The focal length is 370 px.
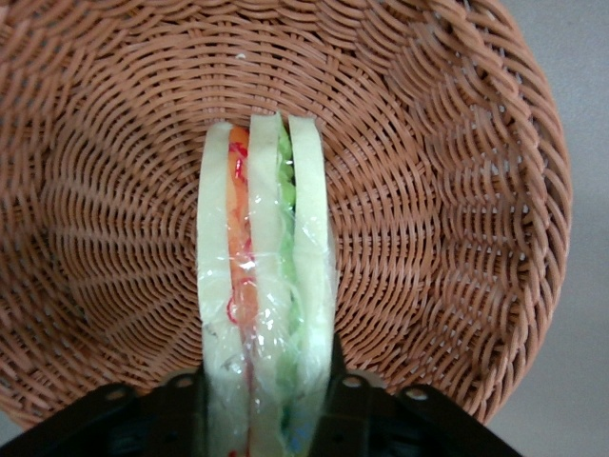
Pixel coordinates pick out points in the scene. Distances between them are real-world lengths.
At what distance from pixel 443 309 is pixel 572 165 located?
0.10m

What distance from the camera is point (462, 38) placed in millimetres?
126

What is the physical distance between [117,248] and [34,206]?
0.05 metres

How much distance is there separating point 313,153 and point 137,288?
0.14 meters

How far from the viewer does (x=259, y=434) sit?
12.1 cm

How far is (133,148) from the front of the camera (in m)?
0.19

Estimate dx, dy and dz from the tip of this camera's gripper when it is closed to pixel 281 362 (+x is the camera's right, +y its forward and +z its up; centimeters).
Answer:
(0.4, -4.3, 1.0)

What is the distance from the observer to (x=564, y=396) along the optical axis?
0.775 ft

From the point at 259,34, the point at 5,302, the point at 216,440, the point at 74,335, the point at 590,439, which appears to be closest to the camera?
the point at 216,440

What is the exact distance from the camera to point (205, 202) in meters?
0.13

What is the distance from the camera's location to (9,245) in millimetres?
194

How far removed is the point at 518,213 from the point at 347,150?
80mm

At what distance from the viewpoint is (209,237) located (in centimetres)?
12.6

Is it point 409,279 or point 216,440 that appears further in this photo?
point 409,279

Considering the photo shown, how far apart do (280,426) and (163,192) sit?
0.427ft

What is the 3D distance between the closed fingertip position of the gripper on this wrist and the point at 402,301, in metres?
0.08

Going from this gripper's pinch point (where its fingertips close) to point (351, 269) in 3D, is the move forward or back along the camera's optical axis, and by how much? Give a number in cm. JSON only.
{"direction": "forward", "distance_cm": 3.7}

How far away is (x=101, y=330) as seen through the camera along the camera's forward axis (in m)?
0.23

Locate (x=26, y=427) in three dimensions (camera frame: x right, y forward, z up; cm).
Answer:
(-14.9, 19.6, -10.3)

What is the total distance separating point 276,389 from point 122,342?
5.80 inches

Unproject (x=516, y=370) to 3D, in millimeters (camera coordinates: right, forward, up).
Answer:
(93, 163, -61)

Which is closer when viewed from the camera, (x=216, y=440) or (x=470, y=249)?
(x=216, y=440)

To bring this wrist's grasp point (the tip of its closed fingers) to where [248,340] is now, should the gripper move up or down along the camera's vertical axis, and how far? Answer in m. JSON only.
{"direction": "up", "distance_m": 0.017}

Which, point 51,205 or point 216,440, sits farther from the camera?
point 51,205

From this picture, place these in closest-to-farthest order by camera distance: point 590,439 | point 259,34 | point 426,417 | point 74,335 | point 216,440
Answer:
point 426,417, point 216,440, point 259,34, point 74,335, point 590,439

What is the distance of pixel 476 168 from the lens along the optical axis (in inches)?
6.29

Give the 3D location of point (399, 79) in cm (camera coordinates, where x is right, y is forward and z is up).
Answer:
(4.1, 16.5, 6.9)
